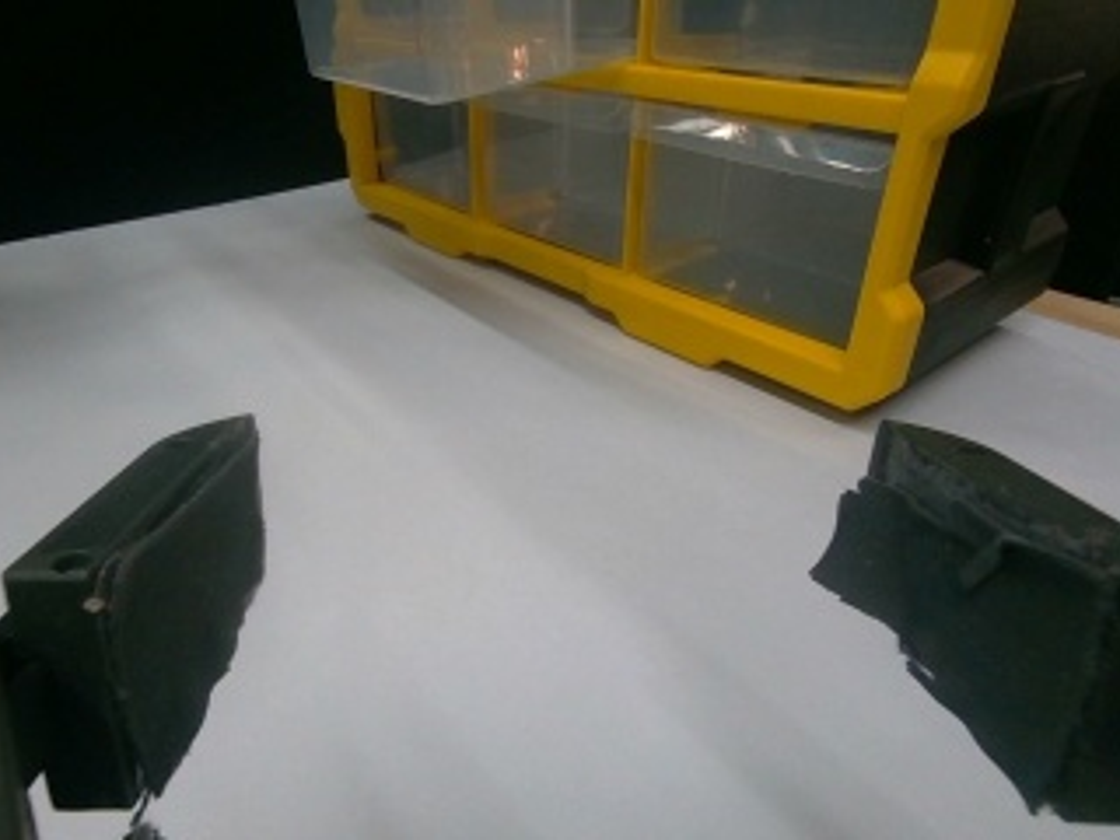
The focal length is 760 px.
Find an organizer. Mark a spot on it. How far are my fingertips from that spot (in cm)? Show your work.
Where the fingertips would meet: at (541, 463), depth ≈ 11.2 cm
Organizer: at (778, 183), depth ≈ 29.3 cm
Ahead = object depth − fingertip depth = 29.3 − 11.2 = 18.1 cm
Right of the fingertips ≈ 10.6 cm
Down from the fingertips ≈ -9.7 cm
Distance = √(ahead² + right² + down²) = √(18.1² + 10.6² + (-9.7)²) = 23.1 cm
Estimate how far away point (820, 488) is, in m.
0.26
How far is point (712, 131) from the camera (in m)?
0.30
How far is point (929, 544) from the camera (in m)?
0.08
